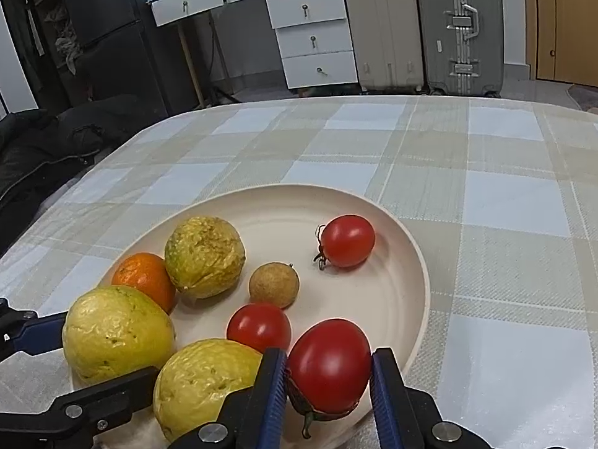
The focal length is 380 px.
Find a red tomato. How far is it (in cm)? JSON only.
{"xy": [328, 364], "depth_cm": 11.0}
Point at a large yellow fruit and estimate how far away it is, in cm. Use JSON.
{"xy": [116, 332], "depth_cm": 15.1}
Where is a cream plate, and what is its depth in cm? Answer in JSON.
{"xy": [391, 285], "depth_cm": 20.3}
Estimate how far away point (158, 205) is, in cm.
33.6
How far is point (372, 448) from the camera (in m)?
0.146
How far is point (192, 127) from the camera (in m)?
0.486
